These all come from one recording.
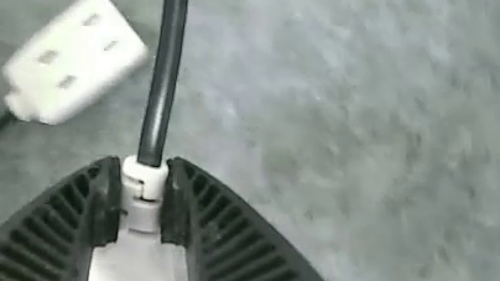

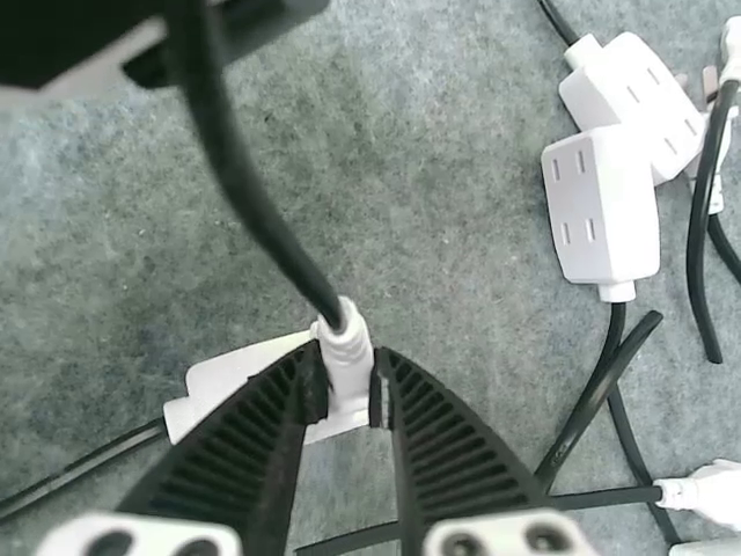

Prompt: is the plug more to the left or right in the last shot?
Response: right

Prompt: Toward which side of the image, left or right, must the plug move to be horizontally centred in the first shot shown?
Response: right

